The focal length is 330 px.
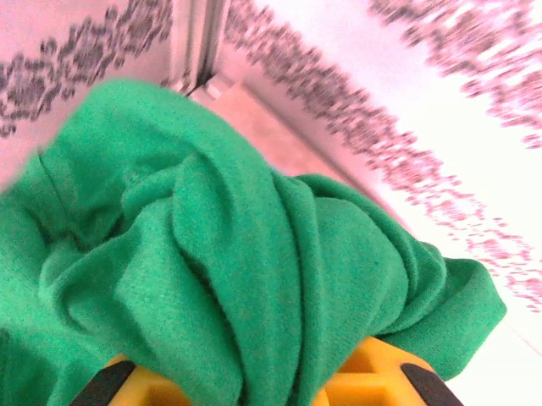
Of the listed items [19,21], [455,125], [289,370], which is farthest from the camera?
[455,125]

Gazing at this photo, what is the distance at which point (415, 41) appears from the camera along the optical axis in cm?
24.9

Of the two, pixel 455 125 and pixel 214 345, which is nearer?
pixel 214 345

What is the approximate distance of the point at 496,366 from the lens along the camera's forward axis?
376mm

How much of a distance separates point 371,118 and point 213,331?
1.000 ft

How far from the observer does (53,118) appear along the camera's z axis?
0.30m

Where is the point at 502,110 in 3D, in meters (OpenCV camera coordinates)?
(0.176, -0.071, 0.244)

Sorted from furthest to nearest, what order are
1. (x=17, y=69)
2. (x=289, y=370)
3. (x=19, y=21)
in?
1. (x=17, y=69)
2. (x=19, y=21)
3. (x=289, y=370)

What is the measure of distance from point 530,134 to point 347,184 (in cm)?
19.4

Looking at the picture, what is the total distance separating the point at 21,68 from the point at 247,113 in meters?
0.22

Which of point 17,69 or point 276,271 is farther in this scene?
point 17,69

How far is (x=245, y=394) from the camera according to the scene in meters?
0.06

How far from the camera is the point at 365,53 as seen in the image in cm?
28.1

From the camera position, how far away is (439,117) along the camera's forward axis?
27.9 centimetres

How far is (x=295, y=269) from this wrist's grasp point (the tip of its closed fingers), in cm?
3.4

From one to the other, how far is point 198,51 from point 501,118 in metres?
0.30

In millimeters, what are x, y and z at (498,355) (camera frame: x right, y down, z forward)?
(270, 174, 381)

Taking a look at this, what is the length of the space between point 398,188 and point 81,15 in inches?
13.14

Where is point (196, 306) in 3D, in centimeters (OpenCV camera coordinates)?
(-1.3, 1.9, 6.4)

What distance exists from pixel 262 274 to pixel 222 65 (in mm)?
390

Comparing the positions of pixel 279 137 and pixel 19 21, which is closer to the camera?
pixel 19 21

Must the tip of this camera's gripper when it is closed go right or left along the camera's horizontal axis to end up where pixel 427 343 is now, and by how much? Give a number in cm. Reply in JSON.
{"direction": "right", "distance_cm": 4.3}

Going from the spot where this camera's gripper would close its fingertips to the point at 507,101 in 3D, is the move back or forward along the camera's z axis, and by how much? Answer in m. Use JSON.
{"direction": "forward", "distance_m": 0.144}

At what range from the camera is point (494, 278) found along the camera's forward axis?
14.47 inches

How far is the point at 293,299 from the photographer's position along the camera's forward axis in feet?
0.21

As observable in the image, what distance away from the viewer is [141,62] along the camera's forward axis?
1.146 ft

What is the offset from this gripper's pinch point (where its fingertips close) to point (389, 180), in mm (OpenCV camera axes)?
(136, -62, 273)
